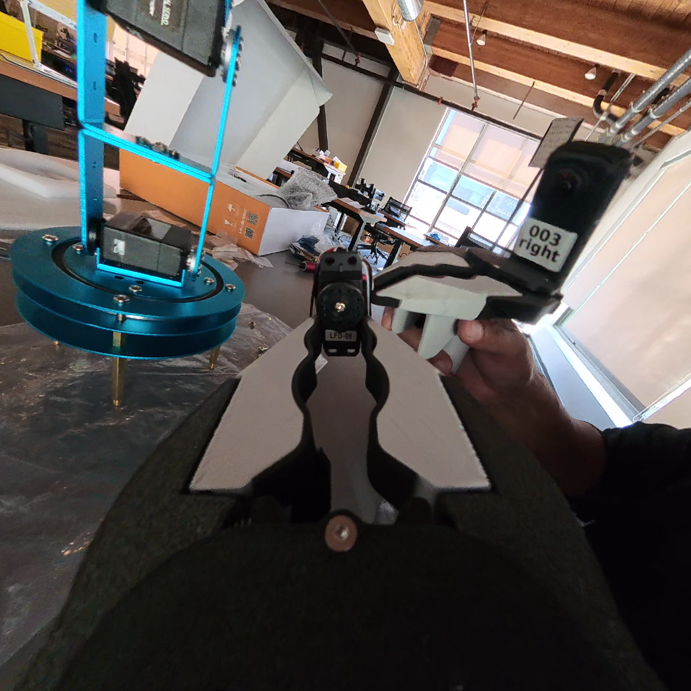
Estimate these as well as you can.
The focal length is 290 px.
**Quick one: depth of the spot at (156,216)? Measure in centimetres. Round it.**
~46 centimetres

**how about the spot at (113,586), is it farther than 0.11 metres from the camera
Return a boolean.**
false

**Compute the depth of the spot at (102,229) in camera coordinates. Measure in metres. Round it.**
~0.16 metres

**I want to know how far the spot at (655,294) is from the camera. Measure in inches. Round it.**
~98 inches

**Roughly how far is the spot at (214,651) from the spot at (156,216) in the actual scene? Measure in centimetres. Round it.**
~57 centimetres

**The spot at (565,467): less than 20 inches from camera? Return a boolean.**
true

